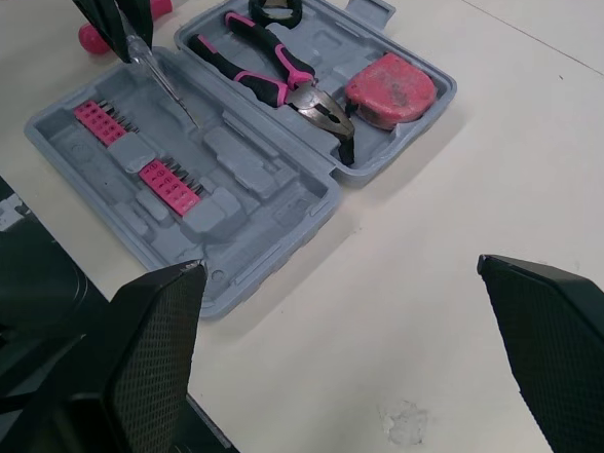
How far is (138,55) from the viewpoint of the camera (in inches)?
10.37

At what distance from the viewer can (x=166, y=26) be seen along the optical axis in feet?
1.237

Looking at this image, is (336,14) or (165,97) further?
(336,14)

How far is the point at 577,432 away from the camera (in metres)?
0.067

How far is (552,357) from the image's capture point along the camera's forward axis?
0.073m

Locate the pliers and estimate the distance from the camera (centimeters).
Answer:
(291, 78), 31.2 centimeters

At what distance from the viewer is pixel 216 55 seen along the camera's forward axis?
32.4 centimetres

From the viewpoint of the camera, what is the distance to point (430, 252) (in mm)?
266

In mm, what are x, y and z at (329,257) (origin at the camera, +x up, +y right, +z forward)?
(-21, 18, 265)

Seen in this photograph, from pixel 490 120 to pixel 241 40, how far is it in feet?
0.702

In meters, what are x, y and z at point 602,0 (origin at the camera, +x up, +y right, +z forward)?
(0.221, 0.294, 0.397)

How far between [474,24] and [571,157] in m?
0.164

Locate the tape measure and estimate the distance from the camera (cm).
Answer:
[388,86], 30.4 cm

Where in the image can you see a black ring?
(274,4)

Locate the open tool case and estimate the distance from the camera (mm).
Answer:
(280,232), 264 mm

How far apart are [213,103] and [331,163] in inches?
4.05

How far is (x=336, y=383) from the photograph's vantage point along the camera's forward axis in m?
0.228

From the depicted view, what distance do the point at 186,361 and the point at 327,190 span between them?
0.635 ft

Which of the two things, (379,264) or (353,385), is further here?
(379,264)

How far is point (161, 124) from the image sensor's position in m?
0.302

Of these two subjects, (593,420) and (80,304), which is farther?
(80,304)
